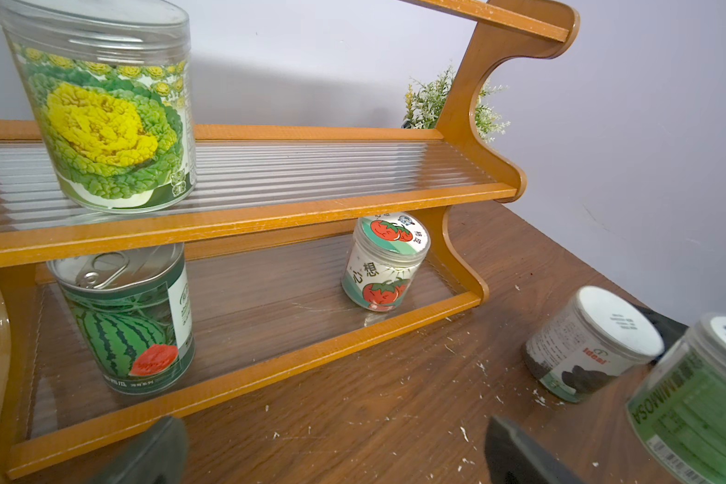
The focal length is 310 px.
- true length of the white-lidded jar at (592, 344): 4.8 inches
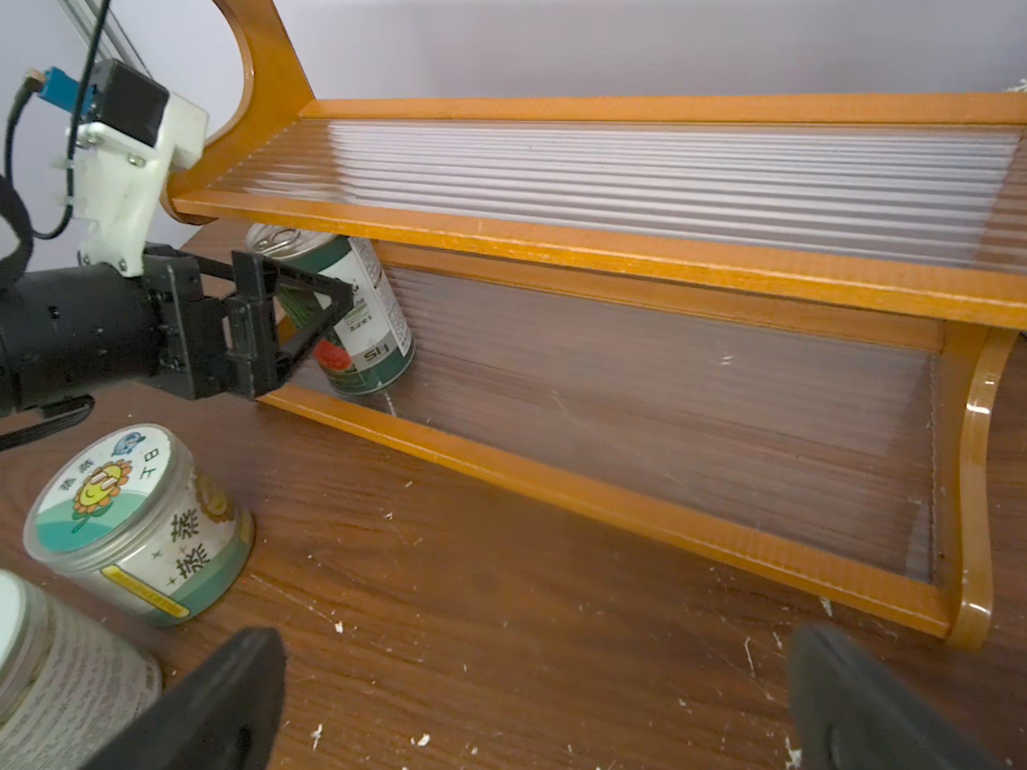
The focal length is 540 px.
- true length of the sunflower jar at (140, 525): 4.5 inches
